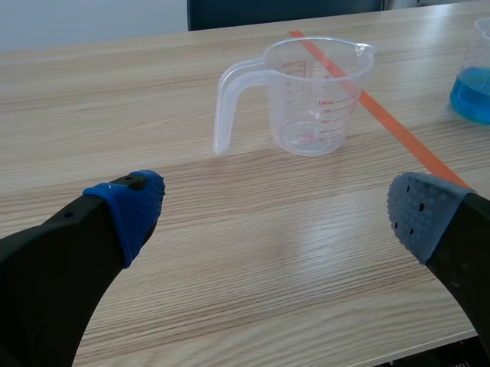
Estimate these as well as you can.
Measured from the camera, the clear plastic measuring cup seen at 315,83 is 22.5 cm away.
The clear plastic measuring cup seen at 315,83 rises 8.8 cm from the tabletop.
